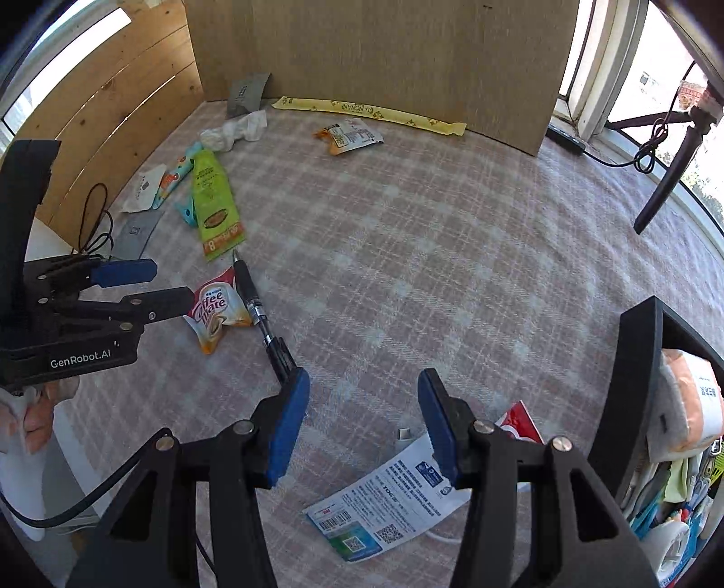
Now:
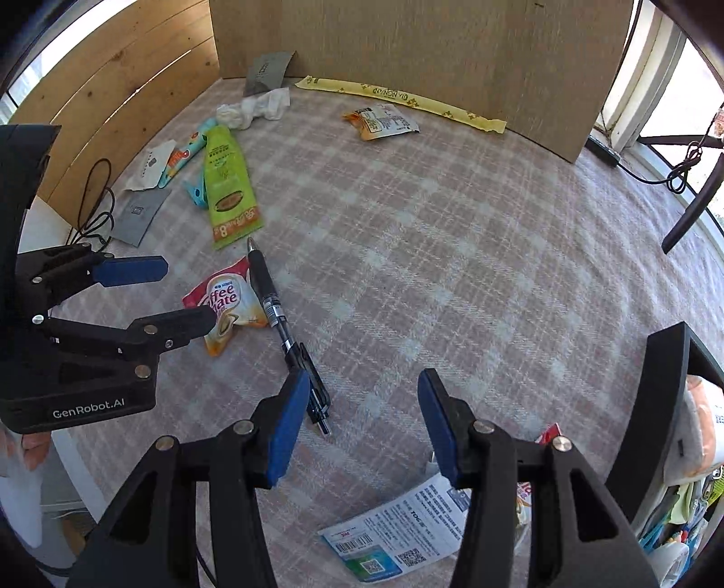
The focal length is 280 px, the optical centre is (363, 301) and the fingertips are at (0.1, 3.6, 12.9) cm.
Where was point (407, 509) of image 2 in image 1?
[379, 484]
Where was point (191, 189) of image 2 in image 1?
[181, 210]
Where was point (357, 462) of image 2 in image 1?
[333, 442]
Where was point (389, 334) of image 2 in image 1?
[356, 325]
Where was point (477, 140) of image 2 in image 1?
[438, 145]
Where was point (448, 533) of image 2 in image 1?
[420, 508]
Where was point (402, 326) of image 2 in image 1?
[367, 317]
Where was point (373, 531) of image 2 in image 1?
[351, 507]
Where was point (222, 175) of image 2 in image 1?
[209, 195]
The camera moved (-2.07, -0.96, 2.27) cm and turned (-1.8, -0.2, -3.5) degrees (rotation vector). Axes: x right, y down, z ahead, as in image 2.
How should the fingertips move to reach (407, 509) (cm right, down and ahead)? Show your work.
Same point in image 1: (379, 484)
Lens distortion: too large to triangulate
Estimated depth ≈ 12.3 cm
Right of the camera ≈ 2.4 cm
Down from the camera ≈ 11.6 cm
From the fingertips = (right, down, depth) − fingertips = (2.4, 11.6, 12.3) − (0.1, 3.6, 12.9) = (2.3, 8.0, -0.6) cm
Between the fingers? no
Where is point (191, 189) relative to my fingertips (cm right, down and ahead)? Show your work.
Same point in image 1: (181, 210)
Lens distortion: too large to triangulate
Estimated depth ≈ 21.3 cm
Right of the camera ≈ -16.3 cm
Down from the camera ≈ -10.6 cm
From the fingertips = (right, down, depth) − fingertips = (-16.3, -10.6, 21.3) − (0.1, 3.6, 12.9) = (-16.4, -14.2, 8.4) cm
Between the fingers? no
